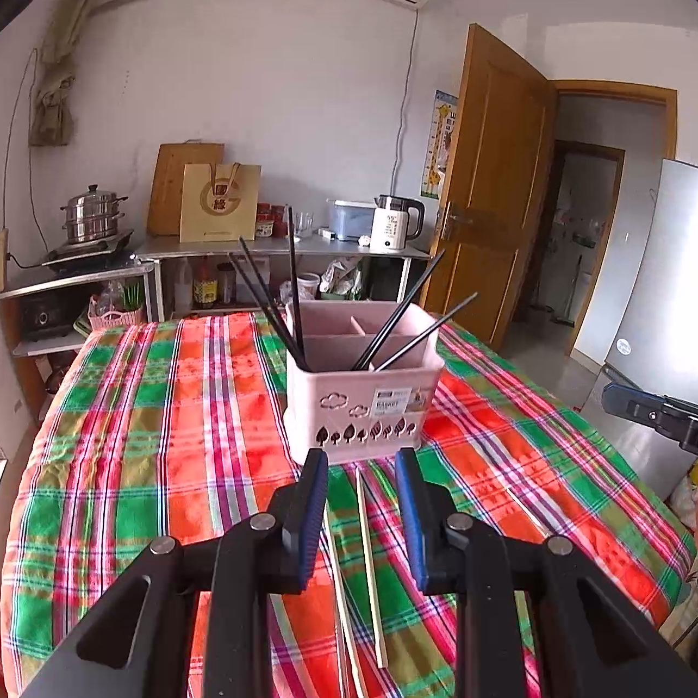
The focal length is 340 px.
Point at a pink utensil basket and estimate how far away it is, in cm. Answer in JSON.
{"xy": [366, 414], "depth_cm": 32.4}
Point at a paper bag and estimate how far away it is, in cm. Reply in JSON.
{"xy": [221, 195], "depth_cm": 108.1}
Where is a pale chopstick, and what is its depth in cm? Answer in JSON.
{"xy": [360, 483], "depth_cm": 31.5}
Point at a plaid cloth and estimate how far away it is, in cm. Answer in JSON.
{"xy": [161, 434], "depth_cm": 32.0}
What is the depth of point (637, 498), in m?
0.320
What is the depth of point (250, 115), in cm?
113.9
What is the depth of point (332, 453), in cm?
33.6
